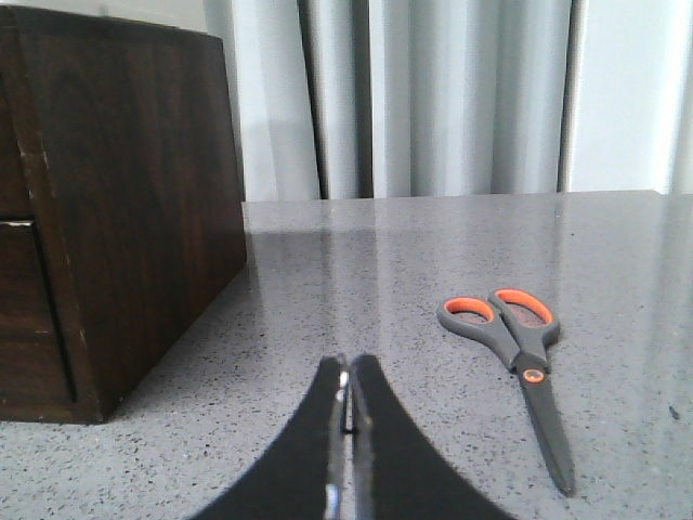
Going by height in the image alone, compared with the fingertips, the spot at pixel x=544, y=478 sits lower.
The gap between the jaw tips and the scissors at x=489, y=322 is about 25.7 centimeters.
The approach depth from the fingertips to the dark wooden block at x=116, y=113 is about 20.4 centimeters.
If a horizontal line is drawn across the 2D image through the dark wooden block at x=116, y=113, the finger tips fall below it.
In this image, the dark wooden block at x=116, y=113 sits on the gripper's left.
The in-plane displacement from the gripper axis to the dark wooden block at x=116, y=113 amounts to 12.6 centimeters to the left and 3.7 centimeters up.
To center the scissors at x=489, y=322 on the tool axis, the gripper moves 9.6 centimeters to the right and 10.1 centimeters down.
